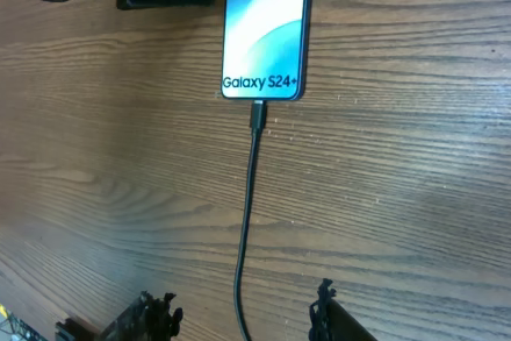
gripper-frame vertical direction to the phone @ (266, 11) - up
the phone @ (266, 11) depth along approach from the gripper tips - 24.1 cm
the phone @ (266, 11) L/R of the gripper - right
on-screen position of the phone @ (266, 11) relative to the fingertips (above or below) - above
